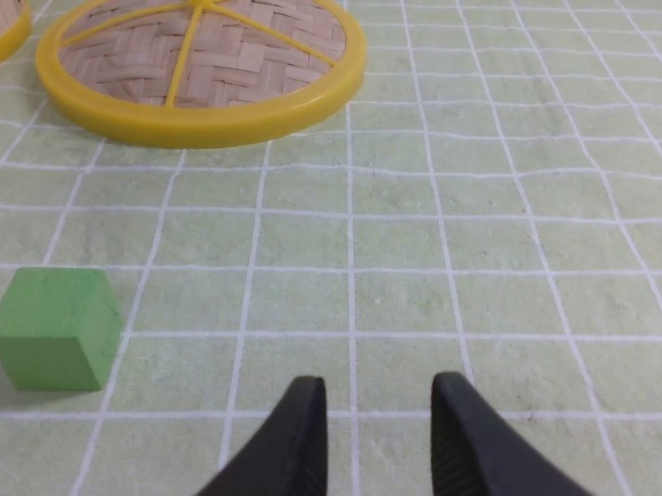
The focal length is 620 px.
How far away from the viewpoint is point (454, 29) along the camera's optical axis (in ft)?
1.640

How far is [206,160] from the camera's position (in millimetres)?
366

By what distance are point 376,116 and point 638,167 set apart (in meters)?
0.162

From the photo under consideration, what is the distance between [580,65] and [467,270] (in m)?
0.242

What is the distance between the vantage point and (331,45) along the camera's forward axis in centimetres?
43.5

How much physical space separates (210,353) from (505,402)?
12.4 cm

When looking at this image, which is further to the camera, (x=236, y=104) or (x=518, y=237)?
(x=236, y=104)

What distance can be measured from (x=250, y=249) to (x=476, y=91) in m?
0.211

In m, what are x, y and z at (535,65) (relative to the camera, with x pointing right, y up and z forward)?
(0.150, 0.133, 0.457)

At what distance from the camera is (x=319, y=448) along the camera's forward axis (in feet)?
0.331

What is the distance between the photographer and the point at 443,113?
1.340 ft

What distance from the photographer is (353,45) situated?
0.441m

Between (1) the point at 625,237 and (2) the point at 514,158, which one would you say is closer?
(1) the point at 625,237

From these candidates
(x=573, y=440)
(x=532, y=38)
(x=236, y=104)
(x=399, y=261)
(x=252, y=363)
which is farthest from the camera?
(x=532, y=38)

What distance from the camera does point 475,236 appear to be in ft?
1.059

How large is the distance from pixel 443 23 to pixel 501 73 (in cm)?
8.7

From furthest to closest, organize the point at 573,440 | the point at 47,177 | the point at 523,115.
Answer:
the point at 523,115, the point at 47,177, the point at 573,440

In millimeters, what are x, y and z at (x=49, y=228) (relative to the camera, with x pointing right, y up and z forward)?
(-142, 10, 321)

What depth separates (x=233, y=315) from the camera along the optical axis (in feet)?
0.926

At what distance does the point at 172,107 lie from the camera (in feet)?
1.226

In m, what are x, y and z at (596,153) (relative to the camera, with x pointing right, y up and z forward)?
(0.161, 0.057, 0.378)

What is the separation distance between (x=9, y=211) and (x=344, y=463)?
220 mm
